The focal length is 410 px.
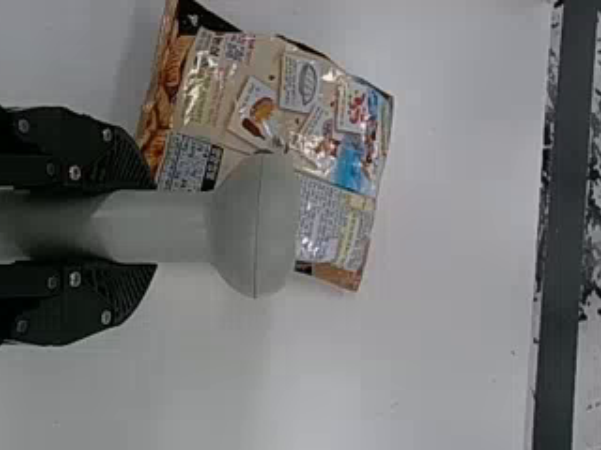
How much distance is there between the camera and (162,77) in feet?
0.841

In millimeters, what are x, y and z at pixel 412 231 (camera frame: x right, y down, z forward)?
(109, 6, 407)

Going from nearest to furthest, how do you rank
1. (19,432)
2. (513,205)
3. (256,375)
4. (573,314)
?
1. (19,432)
2. (256,375)
3. (513,205)
4. (573,314)

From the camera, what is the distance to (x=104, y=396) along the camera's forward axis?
0.258 m

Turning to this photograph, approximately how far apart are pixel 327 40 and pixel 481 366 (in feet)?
1.232

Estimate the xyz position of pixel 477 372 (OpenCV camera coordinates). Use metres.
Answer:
(0.192, 0.161, 0.450)

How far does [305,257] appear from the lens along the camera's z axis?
30.6 centimetres

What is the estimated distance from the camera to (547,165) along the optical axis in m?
1.917

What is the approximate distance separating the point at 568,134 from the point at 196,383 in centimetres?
228.5

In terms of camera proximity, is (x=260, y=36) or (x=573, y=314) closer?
(x=260, y=36)

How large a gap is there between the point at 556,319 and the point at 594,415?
23.26 inches

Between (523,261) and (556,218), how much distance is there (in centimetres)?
172.3

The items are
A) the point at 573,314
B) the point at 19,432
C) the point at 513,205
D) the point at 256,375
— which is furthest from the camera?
the point at 573,314

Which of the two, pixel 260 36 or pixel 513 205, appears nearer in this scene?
pixel 260 36

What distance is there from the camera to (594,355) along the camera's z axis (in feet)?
6.835

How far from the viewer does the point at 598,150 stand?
7.136ft

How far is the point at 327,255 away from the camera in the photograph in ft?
1.039

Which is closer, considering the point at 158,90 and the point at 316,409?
the point at 158,90

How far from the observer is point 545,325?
1869mm

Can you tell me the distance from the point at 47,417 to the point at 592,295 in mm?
2473

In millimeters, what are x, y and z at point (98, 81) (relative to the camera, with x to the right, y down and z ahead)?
(-133, -95, 261)

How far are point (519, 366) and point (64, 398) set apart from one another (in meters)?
0.475

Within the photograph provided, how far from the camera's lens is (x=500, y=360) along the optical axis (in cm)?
47.2
